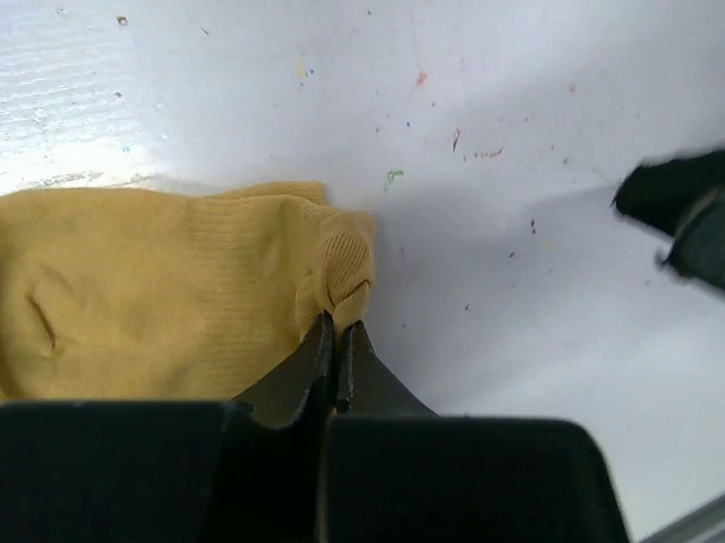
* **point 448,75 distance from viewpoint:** 17.5 cm
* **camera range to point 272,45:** 15.4 cm
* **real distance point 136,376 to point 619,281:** 21.2 cm
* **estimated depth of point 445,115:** 17.6 cm
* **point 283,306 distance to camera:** 15.8 cm
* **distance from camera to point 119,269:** 14.2 cm
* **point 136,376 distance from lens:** 14.7 cm
